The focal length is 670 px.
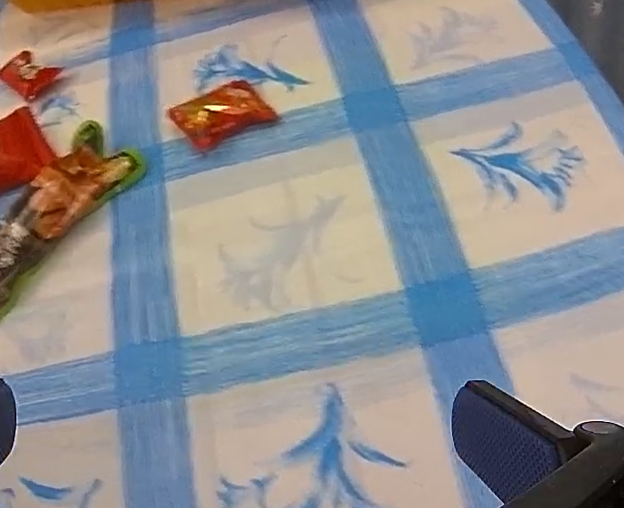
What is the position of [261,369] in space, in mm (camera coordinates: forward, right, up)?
(259, -19, -44)

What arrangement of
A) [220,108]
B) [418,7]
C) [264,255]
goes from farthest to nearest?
[418,7] → [220,108] → [264,255]

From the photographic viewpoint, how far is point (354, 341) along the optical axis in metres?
0.260

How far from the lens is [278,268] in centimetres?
28.3

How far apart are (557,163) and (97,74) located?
261 mm

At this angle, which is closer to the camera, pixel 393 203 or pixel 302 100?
pixel 393 203

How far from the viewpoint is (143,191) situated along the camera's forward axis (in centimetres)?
31.9

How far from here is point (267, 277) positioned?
282 millimetres

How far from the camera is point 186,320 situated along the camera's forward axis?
0.276 metres

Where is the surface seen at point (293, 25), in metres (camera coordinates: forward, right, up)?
(0.373, -0.009, 0.130)

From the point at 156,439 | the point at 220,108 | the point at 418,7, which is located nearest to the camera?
the point at 156,439

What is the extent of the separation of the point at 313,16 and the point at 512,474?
32.0 centimetres

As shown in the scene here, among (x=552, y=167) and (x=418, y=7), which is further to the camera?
(x=418, y=7)

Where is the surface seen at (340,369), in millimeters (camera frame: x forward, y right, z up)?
(254, 11, -44)

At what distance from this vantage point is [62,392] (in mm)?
264

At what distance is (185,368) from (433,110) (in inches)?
6.60

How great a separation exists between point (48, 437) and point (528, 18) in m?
0.320

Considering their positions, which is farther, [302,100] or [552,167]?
[302,100]

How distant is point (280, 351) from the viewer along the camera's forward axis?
0.860ft

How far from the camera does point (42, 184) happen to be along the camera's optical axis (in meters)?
0.296

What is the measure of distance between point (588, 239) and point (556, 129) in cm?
6.2

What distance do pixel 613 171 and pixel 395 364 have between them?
0.135 meters

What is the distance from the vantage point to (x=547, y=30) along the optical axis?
0.340 meters
